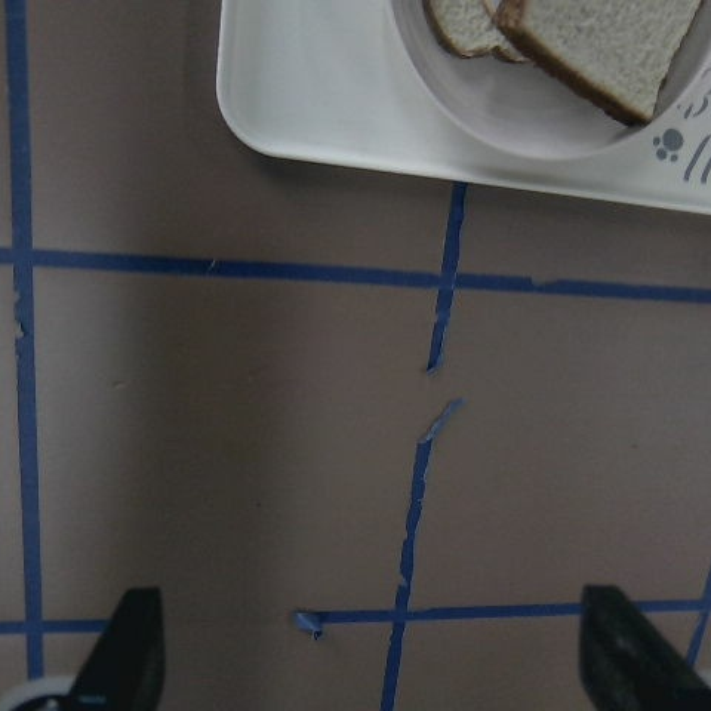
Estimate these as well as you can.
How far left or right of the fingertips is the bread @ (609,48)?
Right: 5.4 inches.
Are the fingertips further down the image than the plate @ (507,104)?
Yes.
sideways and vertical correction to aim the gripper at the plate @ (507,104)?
Right: 3.8 inches, up: 6.9 inches.
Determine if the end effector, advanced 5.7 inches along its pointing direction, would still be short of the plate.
Yes.
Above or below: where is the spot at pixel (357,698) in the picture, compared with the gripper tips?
Below.
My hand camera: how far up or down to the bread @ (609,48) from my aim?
Up: 7.6 inches.
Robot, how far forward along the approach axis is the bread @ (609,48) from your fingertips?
About 8.4 inches.
